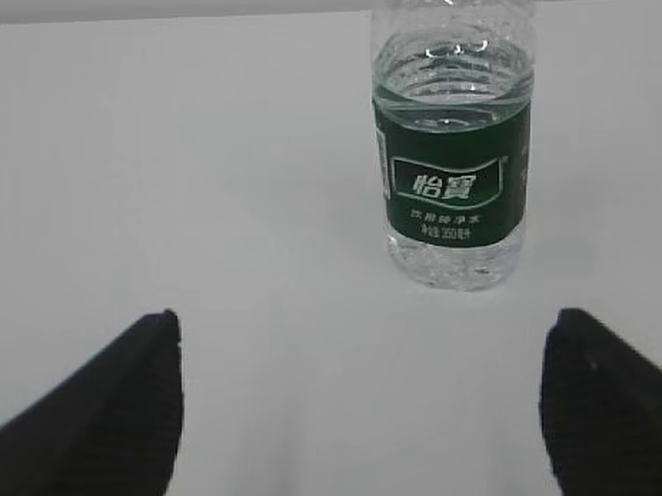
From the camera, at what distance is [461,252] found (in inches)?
10.87

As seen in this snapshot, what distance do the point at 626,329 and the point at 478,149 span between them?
0.314ft

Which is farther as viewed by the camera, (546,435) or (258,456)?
(258,456)

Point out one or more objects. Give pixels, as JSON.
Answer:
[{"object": "Yibao mineral water", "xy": [453, 113]}]

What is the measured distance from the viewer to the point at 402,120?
0.25 meters

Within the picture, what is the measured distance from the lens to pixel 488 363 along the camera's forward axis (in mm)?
268

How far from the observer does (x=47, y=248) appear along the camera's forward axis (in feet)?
1.12

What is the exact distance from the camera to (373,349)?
0.915 ft

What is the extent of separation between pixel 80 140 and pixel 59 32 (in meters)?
0.16

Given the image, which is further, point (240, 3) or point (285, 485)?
point (240, 3)

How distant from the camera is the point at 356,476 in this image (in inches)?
9.44

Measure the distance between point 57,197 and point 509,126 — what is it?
0.24 m

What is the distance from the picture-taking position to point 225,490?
24.1 cm

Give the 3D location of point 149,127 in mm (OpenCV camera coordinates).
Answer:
(-106, -71, 412)

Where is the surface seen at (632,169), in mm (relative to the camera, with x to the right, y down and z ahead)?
(151, -39, 345)

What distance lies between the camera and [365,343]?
28.1 cm

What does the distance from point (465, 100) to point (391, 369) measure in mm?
105

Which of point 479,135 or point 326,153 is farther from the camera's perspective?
point 326,153
